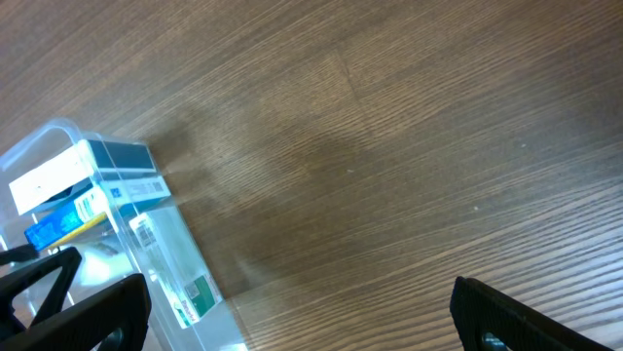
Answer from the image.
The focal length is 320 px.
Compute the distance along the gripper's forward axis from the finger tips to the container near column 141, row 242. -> Roughly 175 millimetres.
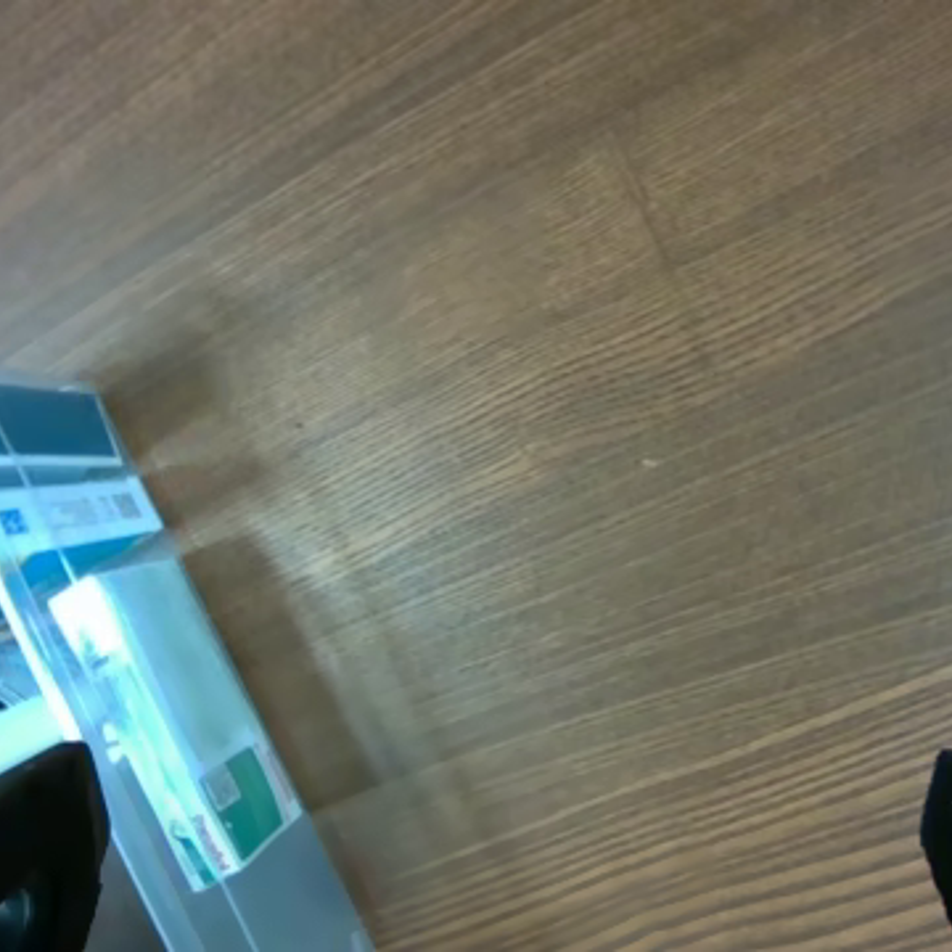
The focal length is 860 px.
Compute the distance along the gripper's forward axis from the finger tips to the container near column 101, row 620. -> Roughly 184 millimetres.
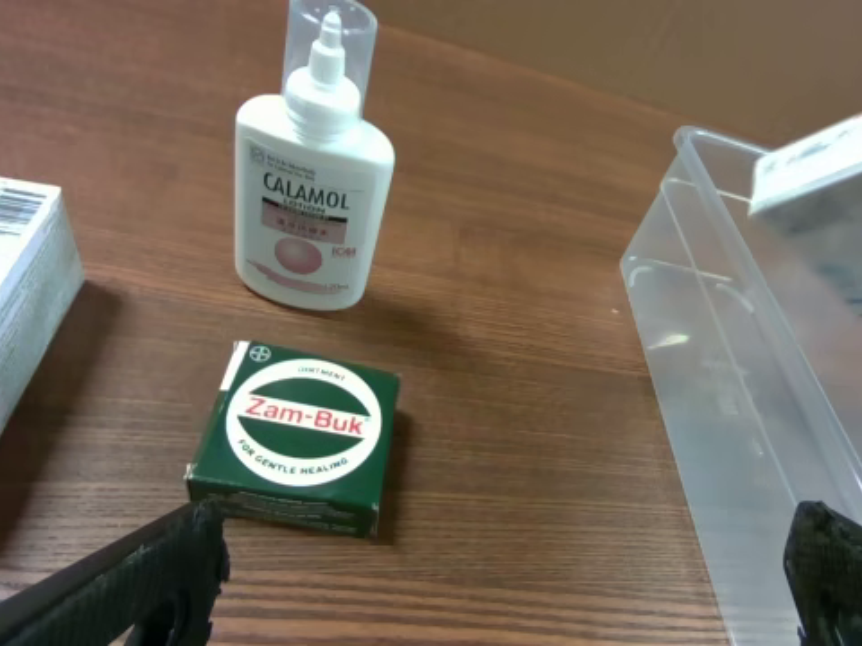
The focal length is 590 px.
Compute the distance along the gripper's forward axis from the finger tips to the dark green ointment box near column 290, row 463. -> Roughly 91 millimetres.
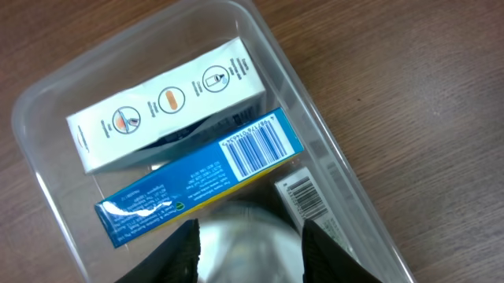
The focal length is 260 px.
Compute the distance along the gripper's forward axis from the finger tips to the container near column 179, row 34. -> Roughly 176 millimetres.
